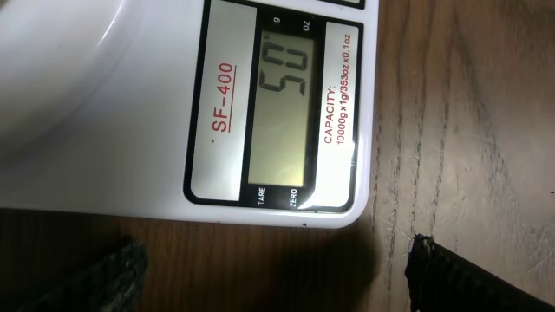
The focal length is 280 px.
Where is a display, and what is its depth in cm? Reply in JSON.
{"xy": [286, 61], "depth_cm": 9.7}
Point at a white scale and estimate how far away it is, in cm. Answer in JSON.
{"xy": [187, 104], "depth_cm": 9.0}
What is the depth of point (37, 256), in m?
0.102
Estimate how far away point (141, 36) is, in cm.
8.9
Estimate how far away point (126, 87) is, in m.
0.087
